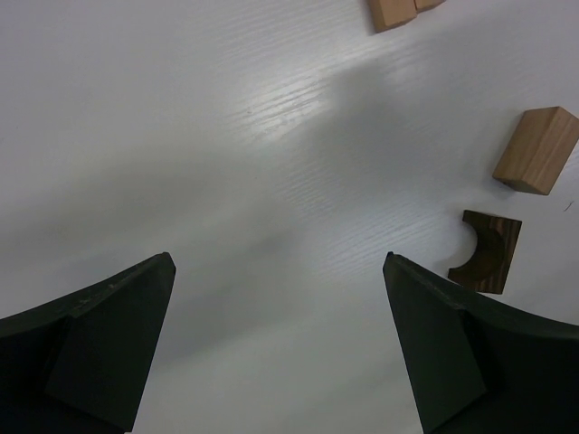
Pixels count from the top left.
how far is the tan cube at column 544, row 140 in front of gripper along the direction its pointing
Report lengths in mm. Return JSON.
Answer: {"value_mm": 125}
Please say if the tan cube at column 544, row 140 is on the left or right of the tool. Return JSON.
Answer: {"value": "right"}
